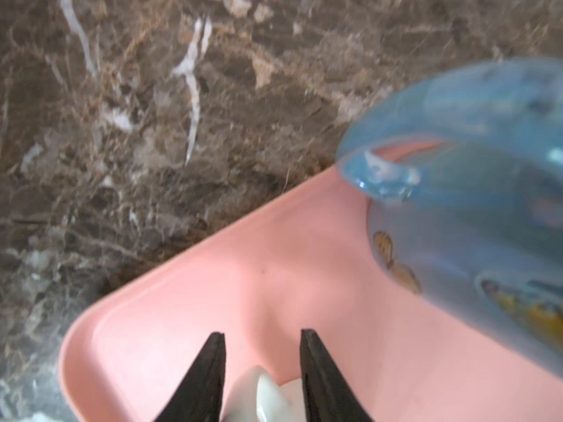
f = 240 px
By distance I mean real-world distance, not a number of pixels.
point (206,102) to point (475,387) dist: 24.3 centimetres
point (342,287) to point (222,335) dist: 8.1 centimetres
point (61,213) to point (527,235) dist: 18.6 centimetres
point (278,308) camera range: 13.9 centimetres
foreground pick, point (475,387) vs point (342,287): point (342,287)
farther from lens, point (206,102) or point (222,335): point (206,102)
